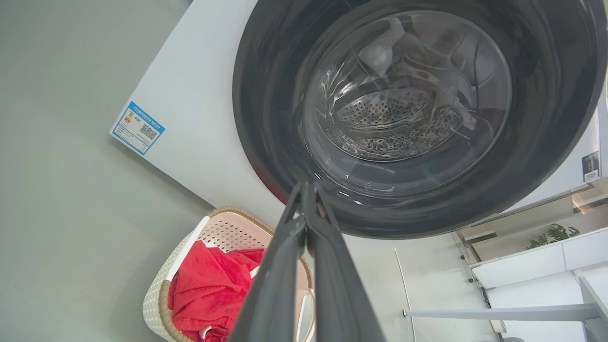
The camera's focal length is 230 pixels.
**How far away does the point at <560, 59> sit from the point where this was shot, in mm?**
I'd say 263 mm.

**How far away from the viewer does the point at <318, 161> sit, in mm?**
I'd say 470 mm.

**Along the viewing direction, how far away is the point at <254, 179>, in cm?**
52.8 cm from the camera.

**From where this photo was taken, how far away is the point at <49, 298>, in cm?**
I'd estimate 31.0 cm.

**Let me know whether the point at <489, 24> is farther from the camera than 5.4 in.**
Yes

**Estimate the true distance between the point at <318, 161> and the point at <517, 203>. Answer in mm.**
It comes to 403 mm.

